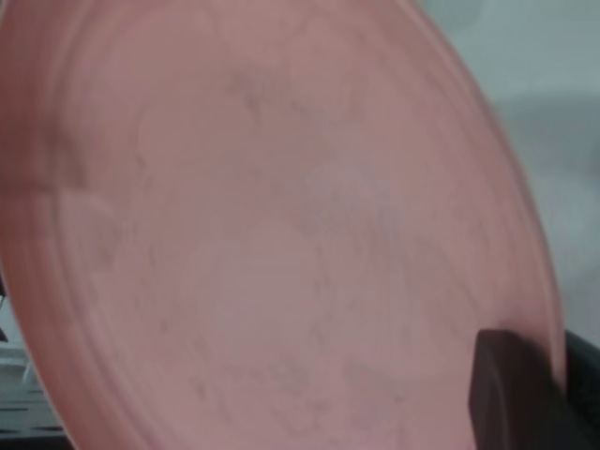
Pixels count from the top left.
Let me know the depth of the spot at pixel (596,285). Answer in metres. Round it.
0.22 m.

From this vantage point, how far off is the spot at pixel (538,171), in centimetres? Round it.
24 cm.

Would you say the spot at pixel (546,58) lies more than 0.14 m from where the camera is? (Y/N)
Y.

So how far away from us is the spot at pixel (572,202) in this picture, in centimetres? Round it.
23 cm.

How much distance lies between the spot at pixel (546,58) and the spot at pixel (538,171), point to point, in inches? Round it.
2 in.

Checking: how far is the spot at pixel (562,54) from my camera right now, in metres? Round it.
0.24 m.

